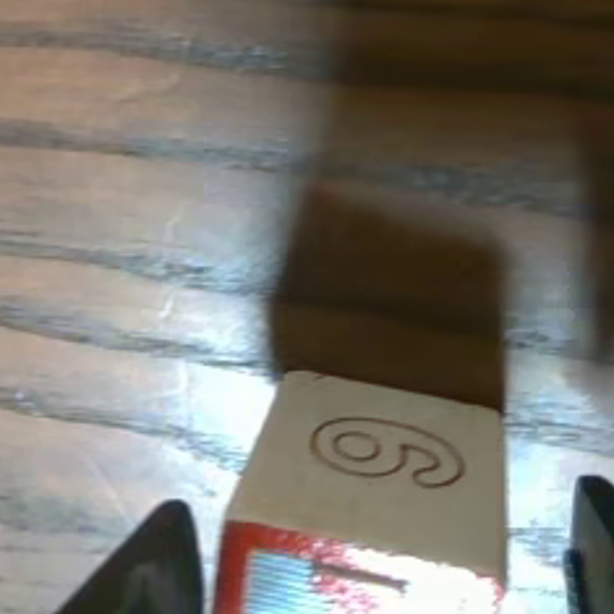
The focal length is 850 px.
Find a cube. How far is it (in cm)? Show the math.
Pixel: (361, 542)
Edge pixels: (224, 542), (504, 572)
Apparent size = sqrt((504 - 224)^2 + (572 - 542)^2) = 282 px
Actual size: about 2.8 cm
Depth = focal length * actual size / apparent size = 850 * 2.8 / 282 = 8.4 cm
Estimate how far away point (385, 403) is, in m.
0.108
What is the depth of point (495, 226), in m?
0.102
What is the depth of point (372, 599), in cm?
8.5
